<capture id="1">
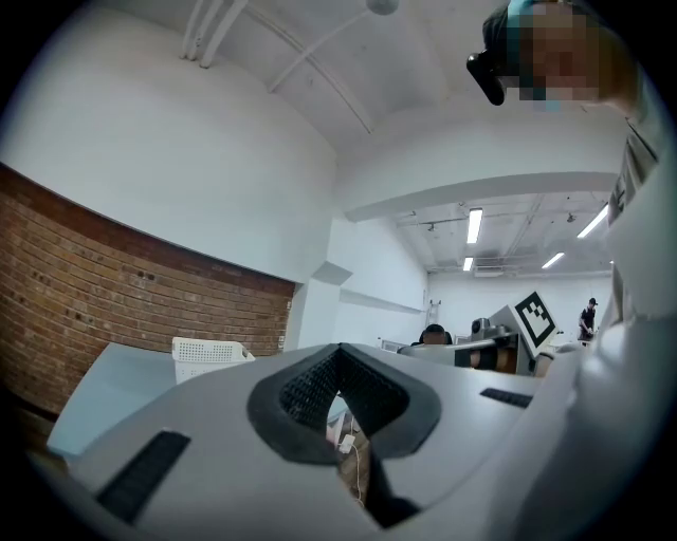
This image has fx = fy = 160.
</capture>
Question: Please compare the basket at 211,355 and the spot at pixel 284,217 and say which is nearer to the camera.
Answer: the basket at 211,355

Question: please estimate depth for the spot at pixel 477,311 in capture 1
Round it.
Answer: 4.50 metres

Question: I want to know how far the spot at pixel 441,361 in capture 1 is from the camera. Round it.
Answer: 0.13 metres

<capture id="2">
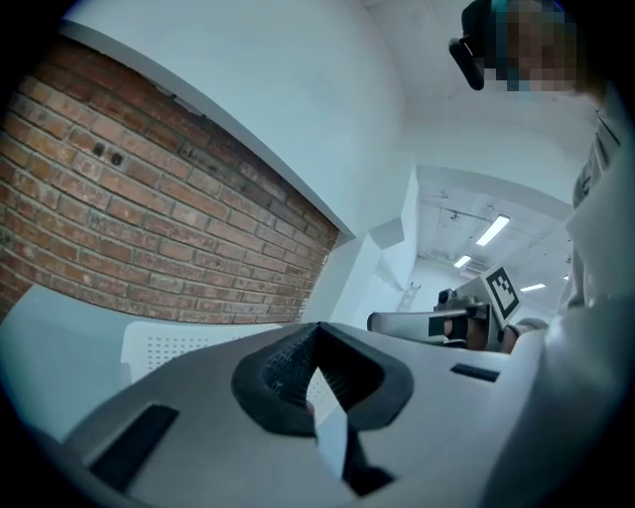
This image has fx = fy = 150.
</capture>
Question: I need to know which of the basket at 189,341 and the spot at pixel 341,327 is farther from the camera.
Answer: the basket at 189,341

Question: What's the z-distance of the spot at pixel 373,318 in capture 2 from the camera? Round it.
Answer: 0.15 metres

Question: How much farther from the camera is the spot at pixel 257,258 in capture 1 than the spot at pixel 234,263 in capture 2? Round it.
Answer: 0.51 metres

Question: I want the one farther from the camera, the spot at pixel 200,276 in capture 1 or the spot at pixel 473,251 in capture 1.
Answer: the spot at pixel 473,251 in capture 1

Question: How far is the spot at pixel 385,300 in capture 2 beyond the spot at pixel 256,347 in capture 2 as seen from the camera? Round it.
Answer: 3.23 metres

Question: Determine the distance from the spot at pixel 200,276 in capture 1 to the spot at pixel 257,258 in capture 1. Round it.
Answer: 0.41 metres

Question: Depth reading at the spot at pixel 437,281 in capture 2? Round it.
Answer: 5.00 metres

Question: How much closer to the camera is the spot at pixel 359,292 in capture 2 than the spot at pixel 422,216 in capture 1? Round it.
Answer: 1.78 metres

